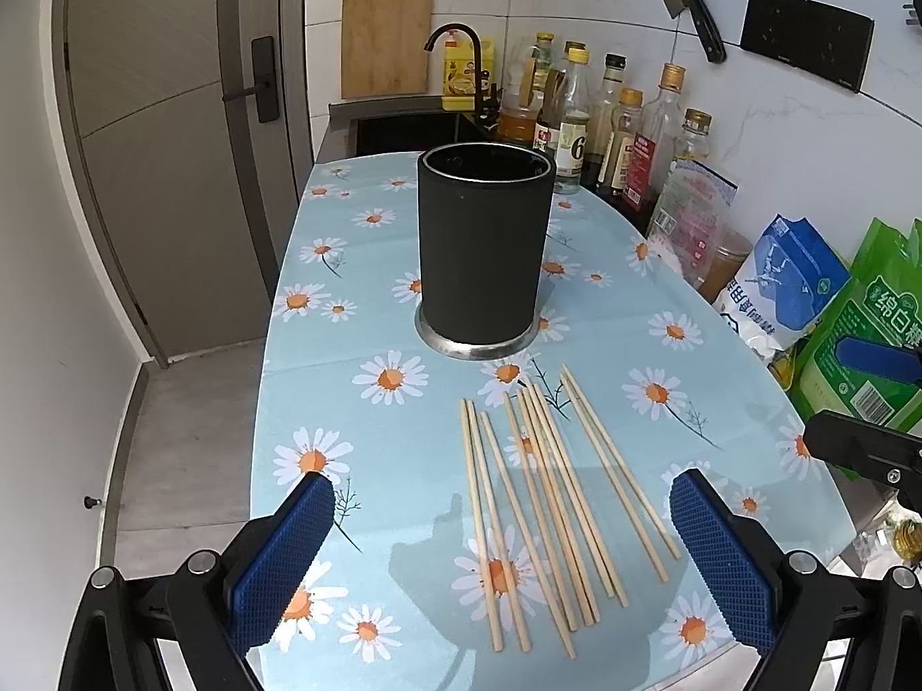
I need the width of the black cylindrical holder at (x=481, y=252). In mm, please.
Approximately 99 millimeters
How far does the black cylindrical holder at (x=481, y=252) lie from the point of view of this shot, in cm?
Approximately 29.9 centimeters
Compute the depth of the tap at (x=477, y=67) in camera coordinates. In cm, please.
Approximately 92.4 centimeters
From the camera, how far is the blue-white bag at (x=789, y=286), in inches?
Approximately 13.1 inches
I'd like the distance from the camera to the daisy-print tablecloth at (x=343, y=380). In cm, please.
Approximately 33.6 centimeters
